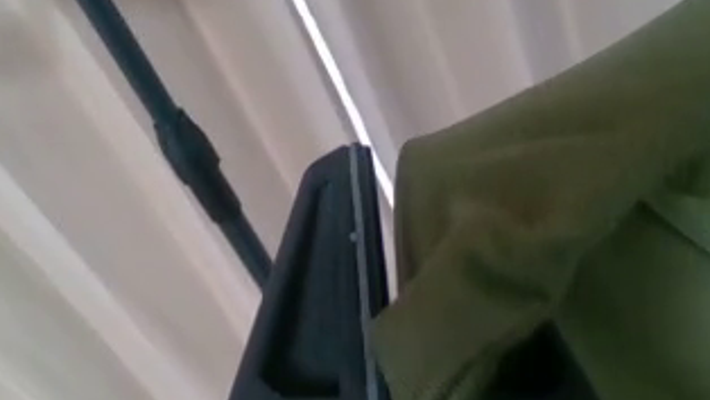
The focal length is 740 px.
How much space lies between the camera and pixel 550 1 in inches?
28.96

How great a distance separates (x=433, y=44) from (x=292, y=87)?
0.148 metres

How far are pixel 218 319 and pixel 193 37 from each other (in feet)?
1.336

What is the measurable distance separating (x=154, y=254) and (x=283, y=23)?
13.05 inches

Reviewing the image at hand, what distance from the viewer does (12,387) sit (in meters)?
0.995

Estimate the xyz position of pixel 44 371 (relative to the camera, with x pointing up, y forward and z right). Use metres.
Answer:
(-0.234, 0.985, -0.424)

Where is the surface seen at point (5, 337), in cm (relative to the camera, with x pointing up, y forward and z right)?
(-17.8, 93.0, -45.1)

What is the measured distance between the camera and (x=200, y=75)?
0.735 metres

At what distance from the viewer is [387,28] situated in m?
0.728

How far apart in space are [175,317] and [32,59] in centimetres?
39.8

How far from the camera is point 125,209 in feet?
2.676

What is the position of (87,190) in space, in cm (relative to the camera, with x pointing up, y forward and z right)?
(1.0, 79.4, -29.3)

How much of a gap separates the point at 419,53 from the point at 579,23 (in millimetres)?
167

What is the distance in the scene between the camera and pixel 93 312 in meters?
0.920

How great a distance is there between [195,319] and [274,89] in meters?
0.362

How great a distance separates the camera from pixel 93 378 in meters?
1.010

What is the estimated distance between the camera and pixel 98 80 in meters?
0.709

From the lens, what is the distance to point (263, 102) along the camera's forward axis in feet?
2.499
